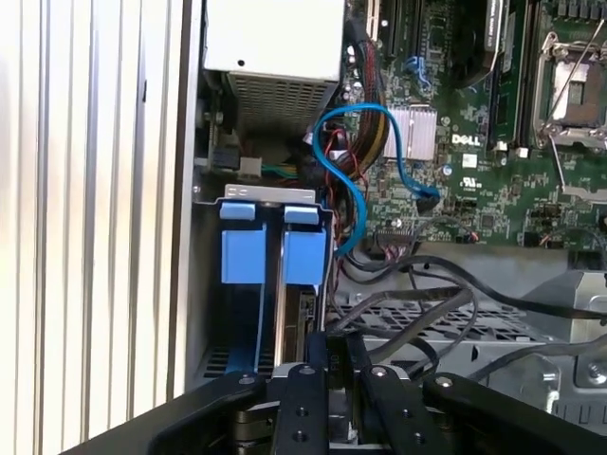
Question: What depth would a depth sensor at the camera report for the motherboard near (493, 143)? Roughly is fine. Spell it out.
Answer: three hundred twenty-four millimetres

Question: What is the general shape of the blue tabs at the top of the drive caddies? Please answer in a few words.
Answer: Roughly rectangular

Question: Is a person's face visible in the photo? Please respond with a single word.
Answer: No

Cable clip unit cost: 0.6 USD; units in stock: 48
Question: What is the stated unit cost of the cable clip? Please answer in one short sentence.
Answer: The unit cost of the cable clip is 0.6 USD.

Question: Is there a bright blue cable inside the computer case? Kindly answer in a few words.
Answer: Yes, there is.

